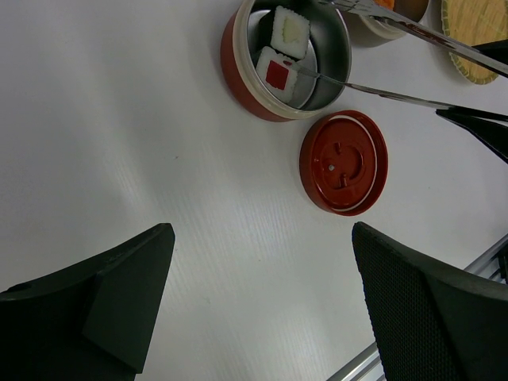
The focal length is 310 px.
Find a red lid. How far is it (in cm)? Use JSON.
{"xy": [343, 154], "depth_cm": 35.3}
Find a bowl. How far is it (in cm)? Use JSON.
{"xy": [329, 53], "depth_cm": 30.6}
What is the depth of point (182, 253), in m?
0.275
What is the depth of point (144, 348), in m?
0.115
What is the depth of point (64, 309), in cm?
7.0
